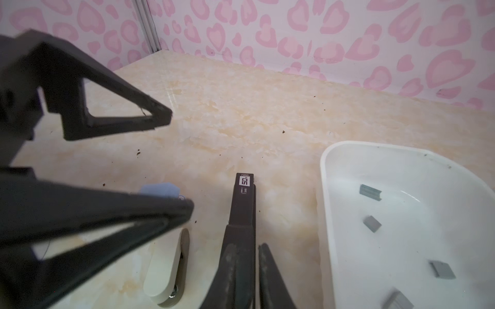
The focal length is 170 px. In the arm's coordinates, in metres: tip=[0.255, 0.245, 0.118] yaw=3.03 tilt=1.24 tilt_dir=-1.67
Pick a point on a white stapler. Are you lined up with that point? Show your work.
White stapler: pixel (165, 273)
Where the gripper would land if it went straight down: (246, 276)
Error right in the image ≈ -0.073 m
Error up in the image ≈ 0.007 m
Image right, in the arm's axes = (cos(yaw), sin(yaw)) = (cos(3.03), sin(3.03)) = (-0.994, 0.111)
Image up, in the arm's axes = (-sin(yaw), cos(yaw)) = (-0.111, -0.994)
Move = error right × image right + error up × image up = -0.073 × (-0.994, 0.111) + 0.007 × (-0.111, -0.994) = (0.072, -0.015) m
Target = tip + move = (0.255, 0.245) + (0.072, -0.015) = (0.327, 0.230) m
Distance to move = √(0.072² + (-0.015)²) = 0.074 m
Lined up (within 0.02 m)? 0.074 ≥ 0.02, so no
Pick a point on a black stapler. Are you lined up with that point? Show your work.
Black stapler: pixel (242, 203)
Where the gripper would land if it went straight down: (246, 276)
Error right in the image ≈ -0.004 m
Error up in the image ≈ 0.065 m
Image right, in the arm's axes = (cos(yaw), sin(yaw)) = (cos(3.03), sin(3.03)) = (-0.994, 0.111)
Image up, in the arm's axes = (-sin(yaw), cos(yaw)) = (-0.111, -0.994)
Move = error right × image right + error up × image up = -0.004 × (-0.994, 0.111) + 0.065 × (-0.111, -0.994) = (-0.003, -0.065) m
Target = tip + move = (0.255, 0.245) + (-0.003, -0.065) = (0.252, 0.180) m
Distance to move = √((-0.003)² + (-0.065)²) = 0.065 m
Lined up (within 0.02 m)? 0.065 ≥ 0.02, so no
